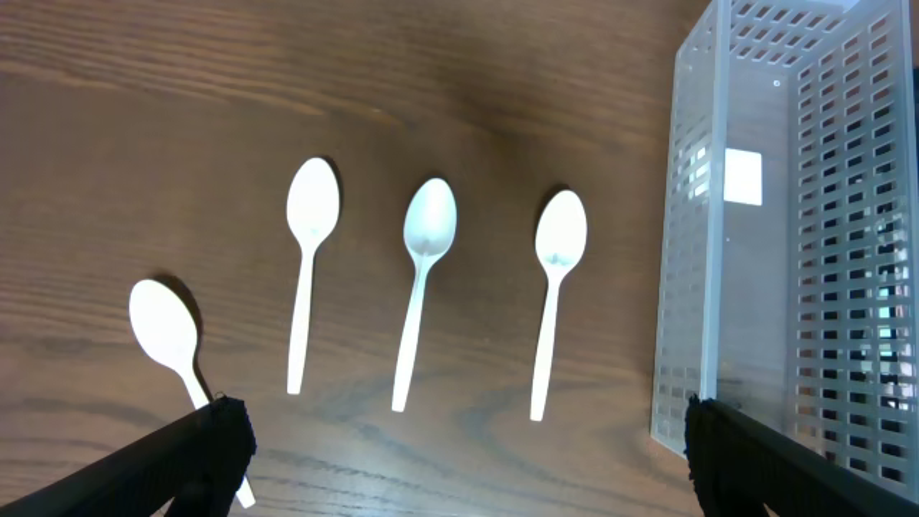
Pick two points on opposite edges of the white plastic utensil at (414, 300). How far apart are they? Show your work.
True size ≈ 16.7 cm
Edges: (393, 409), (439, 180)
Size in pixels = √((439 - 393)² + (409 - 180)²) = 234 px
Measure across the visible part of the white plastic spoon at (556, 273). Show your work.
True size ≈ 16.8 cm
Edges: (540, 419), (566, 189)
Size in pixels = √((566 - 540)² + (419 - 189)²) = 231 px
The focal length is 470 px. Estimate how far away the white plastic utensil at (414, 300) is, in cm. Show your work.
Depth = focal length · true size / size in pixels = 470 · 16.7 / 234 = 33.5 cm
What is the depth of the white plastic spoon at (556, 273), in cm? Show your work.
Depth = focal length · true size / size in pixels = 470 · 16.8 / 231 = 34.2 cm
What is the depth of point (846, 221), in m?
0.321
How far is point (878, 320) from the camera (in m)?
0.287
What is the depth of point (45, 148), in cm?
34.4
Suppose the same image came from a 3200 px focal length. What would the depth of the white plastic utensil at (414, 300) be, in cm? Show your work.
Depth = focal length · true size / size in pixels = 3200 · 16.7 / 234 = 228.4 cm
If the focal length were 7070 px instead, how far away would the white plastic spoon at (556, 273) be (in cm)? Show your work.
Depth = focal length · true size / size in pixels = 7070 · 16.8 / 231 = 514.2 cm
